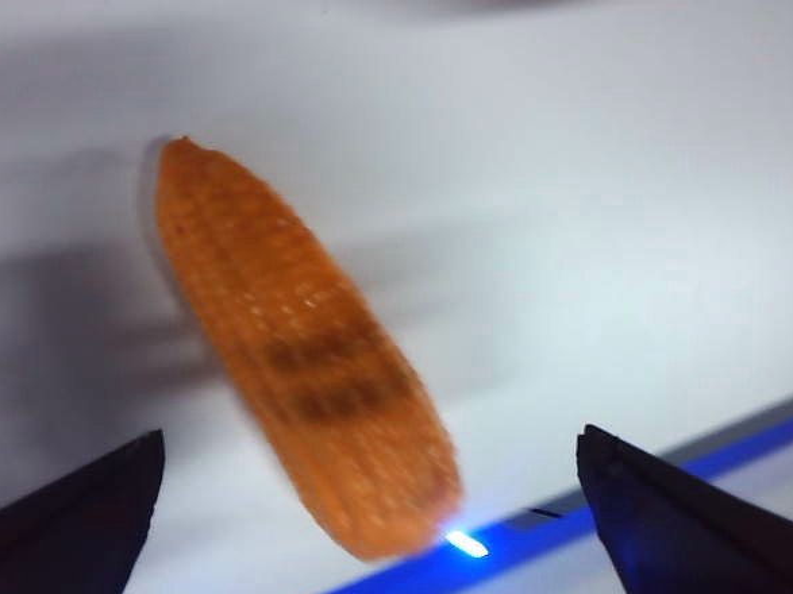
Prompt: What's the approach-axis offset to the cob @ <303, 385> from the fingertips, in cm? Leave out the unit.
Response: 2.8

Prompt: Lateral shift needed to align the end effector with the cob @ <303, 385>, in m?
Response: left: 0.018

